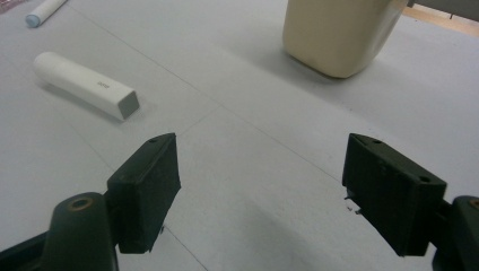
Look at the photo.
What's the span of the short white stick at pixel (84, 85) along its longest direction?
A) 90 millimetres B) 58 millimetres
A
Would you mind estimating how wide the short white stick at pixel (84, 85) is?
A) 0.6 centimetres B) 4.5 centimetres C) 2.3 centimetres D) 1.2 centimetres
C
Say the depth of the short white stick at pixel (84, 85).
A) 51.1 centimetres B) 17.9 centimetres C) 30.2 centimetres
B
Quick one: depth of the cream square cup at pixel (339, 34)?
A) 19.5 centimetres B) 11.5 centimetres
A
